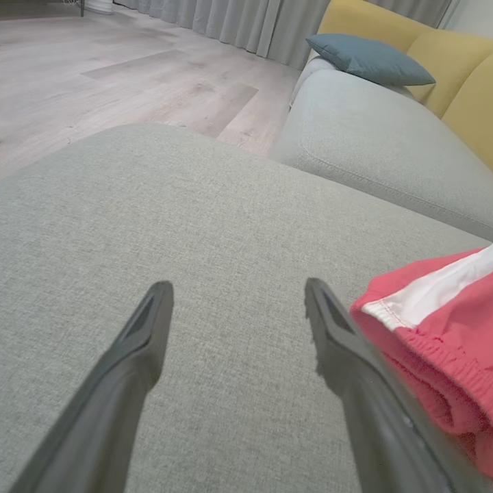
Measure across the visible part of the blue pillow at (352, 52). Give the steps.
Real size ~ 65.7 cm
Opposite edges: (308, 37), (434, 82)
Size in pixels = sqrt((434 - 308)**2 + (82 - 37)**2) = 134 px
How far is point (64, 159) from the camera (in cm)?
33.3
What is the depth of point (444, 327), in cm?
18.5
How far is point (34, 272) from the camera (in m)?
0.209
